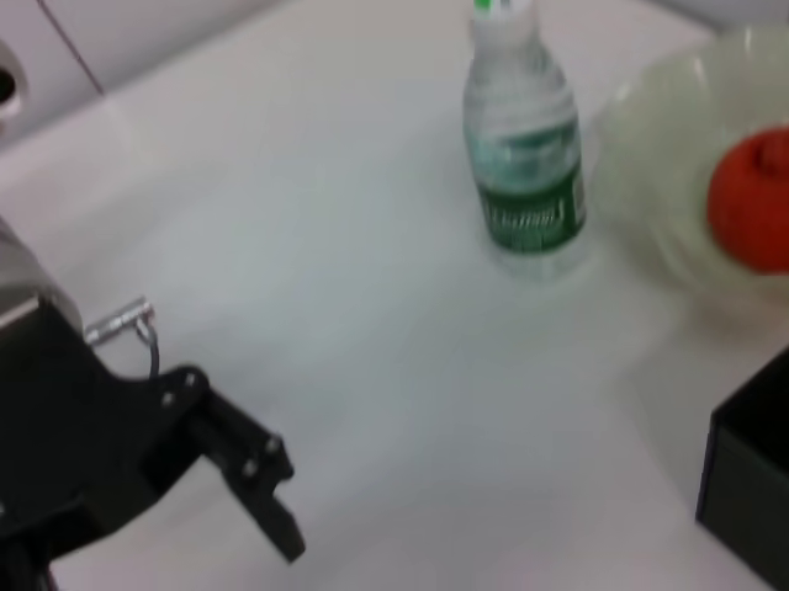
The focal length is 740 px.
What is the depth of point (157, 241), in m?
0.570
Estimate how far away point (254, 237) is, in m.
0.547
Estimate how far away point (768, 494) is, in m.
0.263
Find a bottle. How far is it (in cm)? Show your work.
Location: (525, 159)
Endpoints: (466, 145), (579, 132)
Apparent size = √((579 - 466)² + (145 - 132)²) = 114 px
True size ≈ 5.9 cm
Depth = focal length × true size / apparent size = 740 × 5.9 / 114 = 38.3 cm
